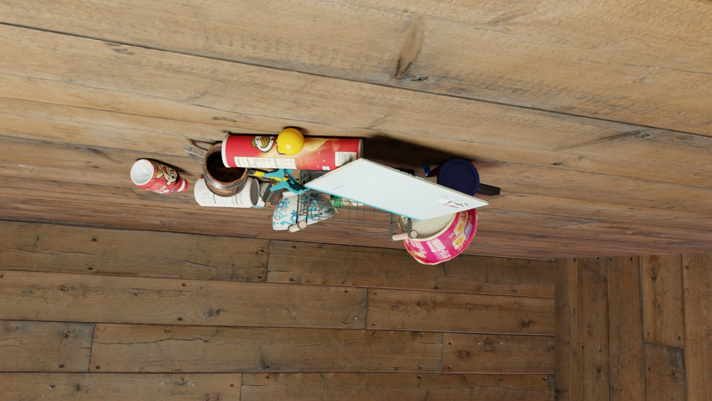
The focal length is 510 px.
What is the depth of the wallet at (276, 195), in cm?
120.0
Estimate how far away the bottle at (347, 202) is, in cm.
124.4
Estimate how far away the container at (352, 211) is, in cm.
103.3
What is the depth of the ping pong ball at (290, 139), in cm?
75.5
